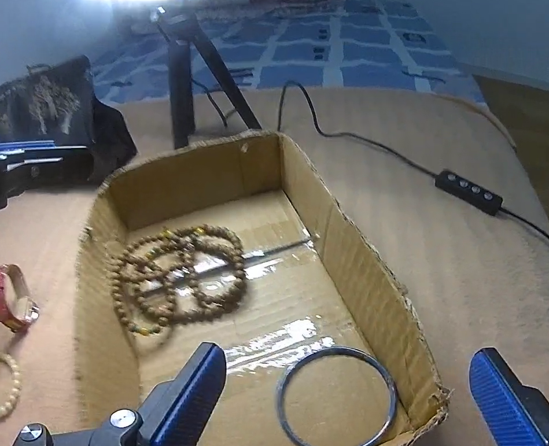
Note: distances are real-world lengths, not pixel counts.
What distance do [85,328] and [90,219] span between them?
94 mm

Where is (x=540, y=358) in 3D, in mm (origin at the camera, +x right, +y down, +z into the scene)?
(186, 97, 188)

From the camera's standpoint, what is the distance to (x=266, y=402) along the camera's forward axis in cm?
19.5

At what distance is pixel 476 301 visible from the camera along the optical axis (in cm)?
22.9

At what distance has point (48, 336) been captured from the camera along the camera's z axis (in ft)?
0.820

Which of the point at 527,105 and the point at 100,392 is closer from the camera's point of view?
the point at 100,392

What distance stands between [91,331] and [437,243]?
0.266 m

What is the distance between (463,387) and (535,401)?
14.8 centimetres

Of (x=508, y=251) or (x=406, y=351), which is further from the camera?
(x=508, y=251)

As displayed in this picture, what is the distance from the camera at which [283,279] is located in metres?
0.261

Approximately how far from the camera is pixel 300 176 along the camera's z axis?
28.1 cm

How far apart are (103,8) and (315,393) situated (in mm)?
1211

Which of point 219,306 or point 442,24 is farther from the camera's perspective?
point 442,24

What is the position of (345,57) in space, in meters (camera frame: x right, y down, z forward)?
(0.127, -0.332, 0.647)

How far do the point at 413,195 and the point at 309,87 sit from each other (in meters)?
0.272

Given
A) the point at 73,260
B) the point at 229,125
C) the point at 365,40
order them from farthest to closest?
the point at 365,40 > the point at 229,125 > the point at 73,260

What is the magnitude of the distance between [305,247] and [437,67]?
0.548 meters

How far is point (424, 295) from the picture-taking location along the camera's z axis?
0.786 feet

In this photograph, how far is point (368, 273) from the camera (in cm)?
20.4

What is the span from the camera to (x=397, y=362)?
7.13 inches

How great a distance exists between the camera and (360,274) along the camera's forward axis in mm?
213

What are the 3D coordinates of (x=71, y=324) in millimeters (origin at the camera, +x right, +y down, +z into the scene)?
(-176, 79, 258)

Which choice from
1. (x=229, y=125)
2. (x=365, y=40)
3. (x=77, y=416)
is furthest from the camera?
(x=365, y=40)
